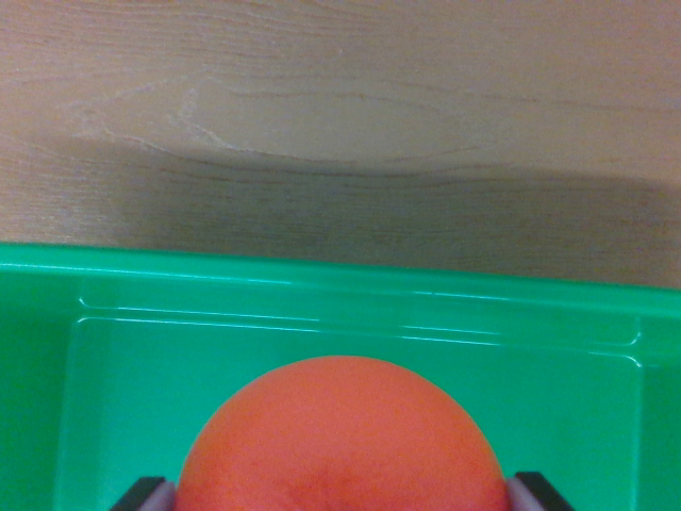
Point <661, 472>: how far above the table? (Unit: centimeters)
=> 2.3 cm
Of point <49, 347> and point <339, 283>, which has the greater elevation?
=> point <339, 283>
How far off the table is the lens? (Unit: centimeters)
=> 40.1 cm
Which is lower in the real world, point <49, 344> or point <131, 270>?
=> point <49, 344>
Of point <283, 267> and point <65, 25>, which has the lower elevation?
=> point <65, 25>
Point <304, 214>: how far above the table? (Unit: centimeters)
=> 0.0 cm
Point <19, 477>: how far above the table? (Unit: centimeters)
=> 4.0 cm
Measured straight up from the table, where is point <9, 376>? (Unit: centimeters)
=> 5.5 cm
